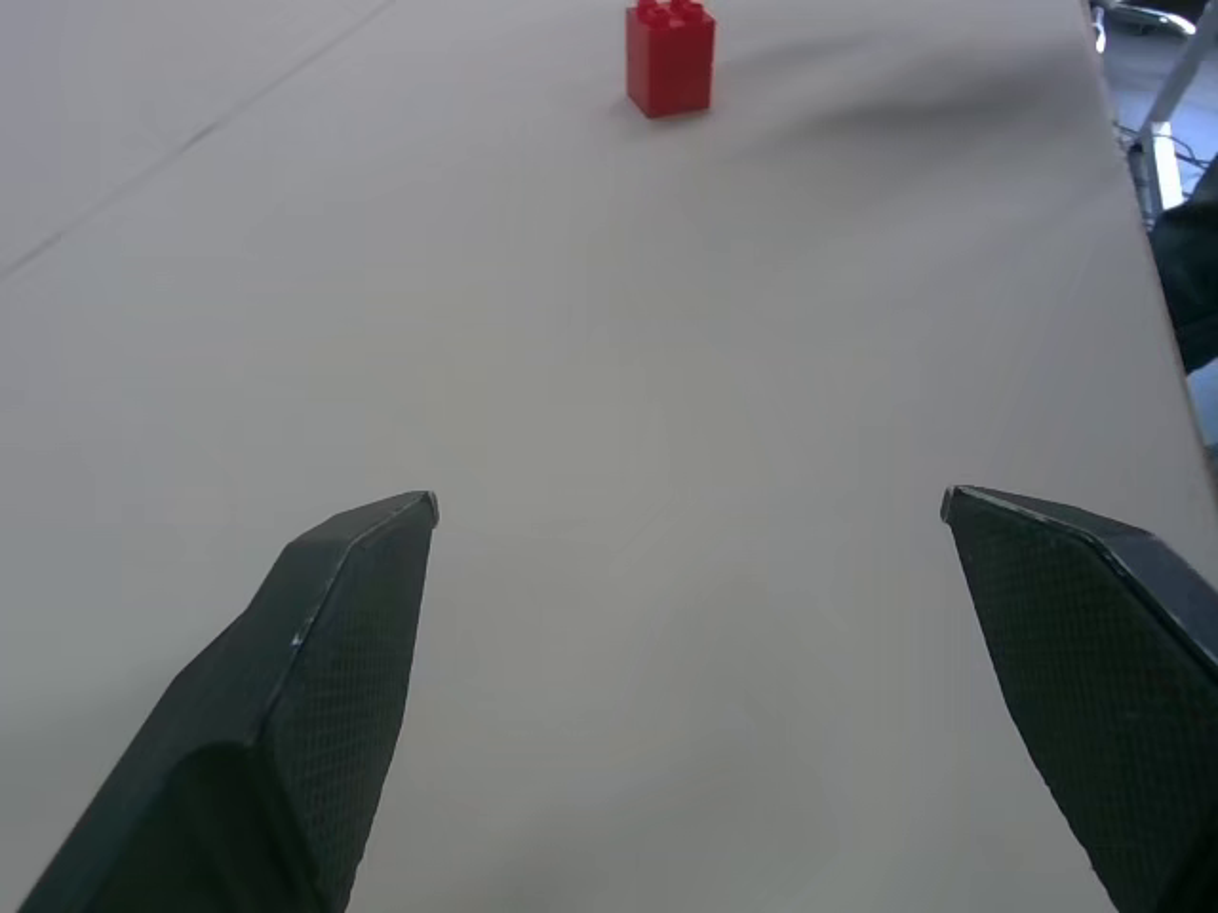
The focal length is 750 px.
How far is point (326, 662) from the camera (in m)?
0.065
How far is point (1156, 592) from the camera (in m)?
0.065
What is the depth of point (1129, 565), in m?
0.068
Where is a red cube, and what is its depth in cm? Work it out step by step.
Location: (670, 56)
Edges: (627, 59), (712, 59)
Span in the image = 712 − 627 = 85 px
True span ≈ 3.8 cm
Distance from the camera = focal length × true span / span in the image = 750 × 3.8 / 85 = 33.5 cm
